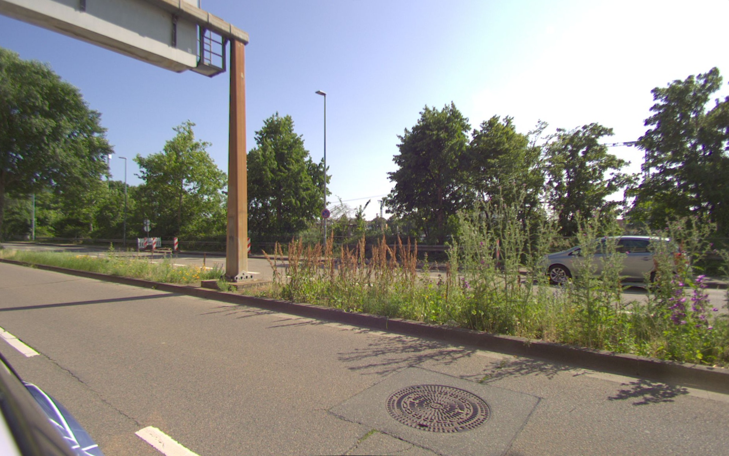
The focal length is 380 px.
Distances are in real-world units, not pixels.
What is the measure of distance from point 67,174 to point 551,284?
32561 mm

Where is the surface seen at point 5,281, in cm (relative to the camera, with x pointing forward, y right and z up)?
(1200, -1121, -168)

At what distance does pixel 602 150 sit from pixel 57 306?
847 inches

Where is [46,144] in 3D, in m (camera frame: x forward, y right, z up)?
(24.43, -20.13, 5.12)

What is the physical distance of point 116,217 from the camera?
47.9 metres

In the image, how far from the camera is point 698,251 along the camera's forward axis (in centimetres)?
486

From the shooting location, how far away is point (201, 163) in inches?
1603

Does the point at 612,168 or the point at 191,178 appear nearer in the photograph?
the point at 612,168

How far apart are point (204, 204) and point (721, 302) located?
41860mm

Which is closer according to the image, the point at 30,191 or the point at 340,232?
the point at 340,232

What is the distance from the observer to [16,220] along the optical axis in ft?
212

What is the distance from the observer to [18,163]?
28.2 meters

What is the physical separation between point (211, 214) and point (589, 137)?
104 ft

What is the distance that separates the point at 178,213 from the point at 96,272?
2969 cm

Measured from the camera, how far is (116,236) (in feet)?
153

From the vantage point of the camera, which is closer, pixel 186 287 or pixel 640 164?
pixel 186 287

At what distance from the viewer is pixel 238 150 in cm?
924

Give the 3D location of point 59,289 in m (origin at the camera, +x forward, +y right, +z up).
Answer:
(9.87, -7.82, -1.59)

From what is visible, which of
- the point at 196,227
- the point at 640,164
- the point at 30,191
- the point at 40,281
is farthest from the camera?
the point at 196,227

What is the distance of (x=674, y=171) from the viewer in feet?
54.3

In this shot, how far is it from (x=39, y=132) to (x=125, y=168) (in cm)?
2063

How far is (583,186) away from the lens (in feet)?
60.7

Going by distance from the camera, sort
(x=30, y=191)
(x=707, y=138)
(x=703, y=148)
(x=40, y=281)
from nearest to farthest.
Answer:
(x=40, y=281) < (x=707, y=138) < (x=703, y=148) < (x=30, y=191)
